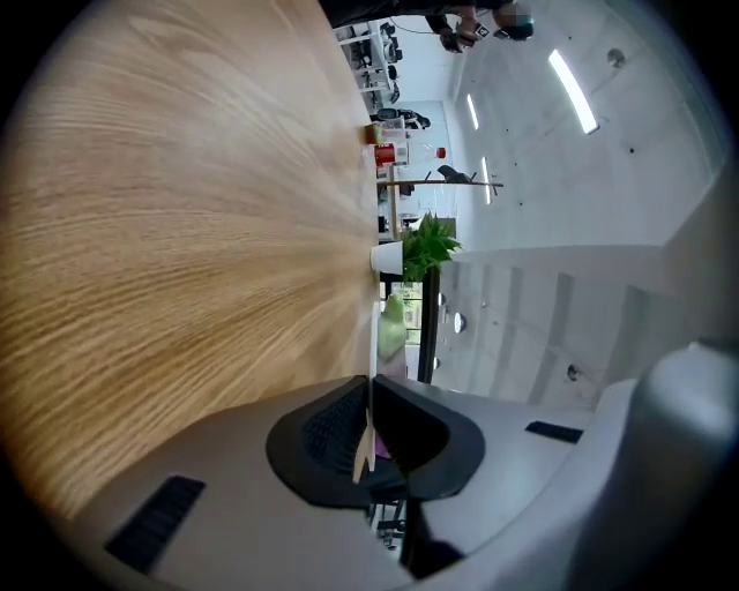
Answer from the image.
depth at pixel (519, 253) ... 3.15 m
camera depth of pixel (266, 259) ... 0.13 m
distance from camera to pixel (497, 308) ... 4.01 m
